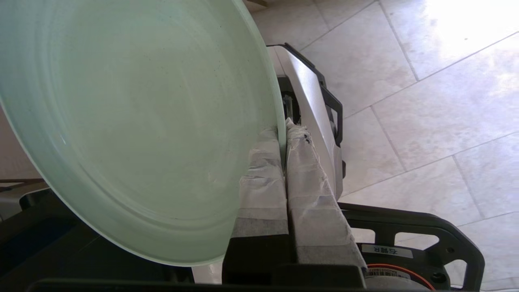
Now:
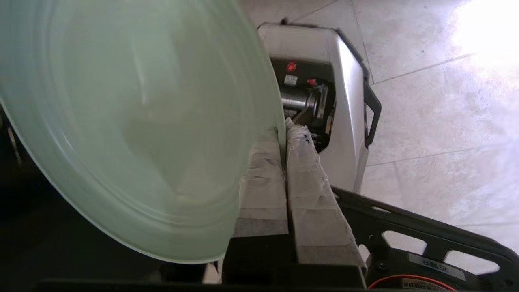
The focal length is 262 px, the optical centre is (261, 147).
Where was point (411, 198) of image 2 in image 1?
[479, 188]
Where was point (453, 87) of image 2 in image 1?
[506, 67]
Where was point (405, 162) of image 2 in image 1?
[465, 152]
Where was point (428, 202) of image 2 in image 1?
[498, 188]
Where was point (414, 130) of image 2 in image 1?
[470, 118]
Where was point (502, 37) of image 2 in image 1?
out of view
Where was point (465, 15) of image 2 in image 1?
out of view
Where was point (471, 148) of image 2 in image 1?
out of view
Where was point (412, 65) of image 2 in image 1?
[456, 54]
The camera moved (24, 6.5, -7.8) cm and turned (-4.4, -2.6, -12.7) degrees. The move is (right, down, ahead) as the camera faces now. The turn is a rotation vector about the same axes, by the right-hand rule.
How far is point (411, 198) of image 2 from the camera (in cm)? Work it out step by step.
In image 1: (479, 188)
Lens distortion: small
Corrected for the turn = (479, 188) rotated by (4.4, 2.6, 12.7) degrees = (483, 218)
Shift in x = 483 - 411 = 72 px
Pixels from centre = 483 - 261 = 222 px
Depth = (focal length * move right - pixels from centre * move ahead) / shift = (262 * 24 - 222 * (-7.8)) / 72 = (6288 - (-1731.6)) / 72 = 8019.6 / 72 = 111.4 cm
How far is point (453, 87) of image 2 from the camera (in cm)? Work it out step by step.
In image 1: (506, 67)
Lens distortion: small
Corrected for the turn = (506, 67) rotated by (4.4, 2.6, 12.7) degrees = (549, 102)
Shift in x = 549 - 453 = 96 px
Pixels from centre = 549 - 261 = 288 px
Depth = (focal length * move right - pixels from centre * move ahead) / shift = (262 * 24 - 288 * (-7.8)) / 96 = (6288 - (-2246.4)) / 96 = 8534.4 / 96 = 88.9 cm
